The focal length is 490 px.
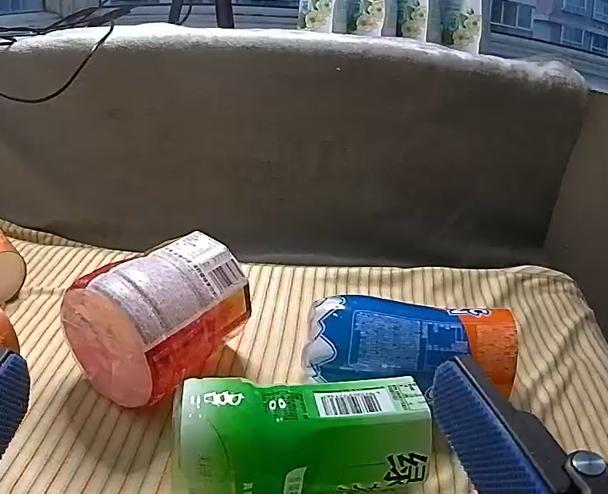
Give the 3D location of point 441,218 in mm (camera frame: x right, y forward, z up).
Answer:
(141, 487, 27)

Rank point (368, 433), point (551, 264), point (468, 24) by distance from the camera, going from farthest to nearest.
point (468, 24), point (551, 264), point (368, 433)

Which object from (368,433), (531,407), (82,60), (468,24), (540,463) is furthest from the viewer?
(468,24)

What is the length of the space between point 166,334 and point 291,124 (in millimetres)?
261

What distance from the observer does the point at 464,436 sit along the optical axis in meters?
0.098

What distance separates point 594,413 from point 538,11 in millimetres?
1201

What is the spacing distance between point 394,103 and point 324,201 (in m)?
0.115

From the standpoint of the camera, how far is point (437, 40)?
582 millimetres

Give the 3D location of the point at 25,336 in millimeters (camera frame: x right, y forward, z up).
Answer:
(-202, 316, -69)

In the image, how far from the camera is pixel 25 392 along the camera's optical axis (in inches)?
3.88

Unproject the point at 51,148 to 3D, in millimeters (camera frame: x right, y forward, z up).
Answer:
(-256, 448, 100)

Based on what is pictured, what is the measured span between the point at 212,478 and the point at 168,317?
3.73 inches

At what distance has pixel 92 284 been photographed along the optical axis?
24.7 cm

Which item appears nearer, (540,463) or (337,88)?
(540,463)

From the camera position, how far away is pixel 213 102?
0.437 meters

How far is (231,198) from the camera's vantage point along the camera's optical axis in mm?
475

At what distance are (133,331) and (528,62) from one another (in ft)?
1.466

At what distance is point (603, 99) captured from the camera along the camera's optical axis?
0.430 metres

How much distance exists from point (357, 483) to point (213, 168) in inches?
13.17

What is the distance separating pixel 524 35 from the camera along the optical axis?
45.40 inches

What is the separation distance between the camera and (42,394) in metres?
0.270

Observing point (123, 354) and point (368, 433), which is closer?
point (368, 433)

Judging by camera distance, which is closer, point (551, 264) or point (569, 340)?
point (569, 340)
